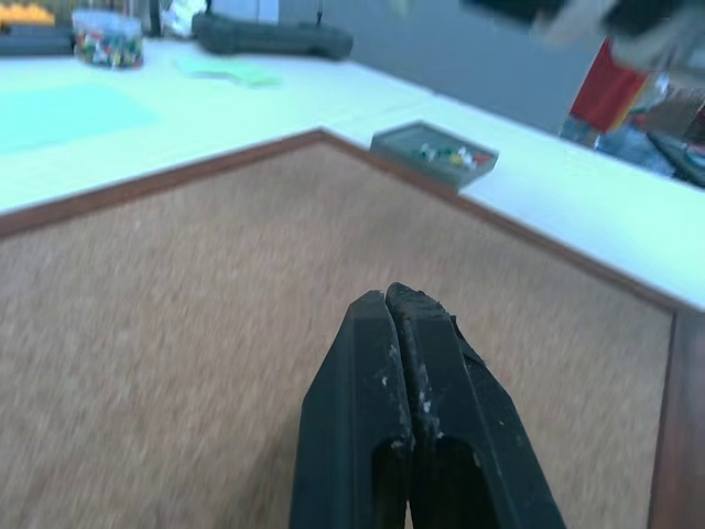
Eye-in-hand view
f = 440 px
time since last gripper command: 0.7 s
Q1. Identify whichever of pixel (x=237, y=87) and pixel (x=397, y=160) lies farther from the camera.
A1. pixel (x=237, y=87)

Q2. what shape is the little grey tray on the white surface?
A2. it's roughly square with low raised sides.

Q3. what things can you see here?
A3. there's a brown-framed cork board, a grey tray and a clear tub of small colourful bits, a white table, a dark case-like object and black gripper fingers.

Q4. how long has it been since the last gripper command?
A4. 0.7 seconds

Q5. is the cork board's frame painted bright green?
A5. no, it's brown

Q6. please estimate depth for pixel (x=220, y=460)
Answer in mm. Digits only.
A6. 130

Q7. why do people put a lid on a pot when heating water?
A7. it keeps the heat in so the water boils faster.

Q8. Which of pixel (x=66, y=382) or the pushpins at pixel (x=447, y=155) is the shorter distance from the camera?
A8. pixel (x=66, y=382)

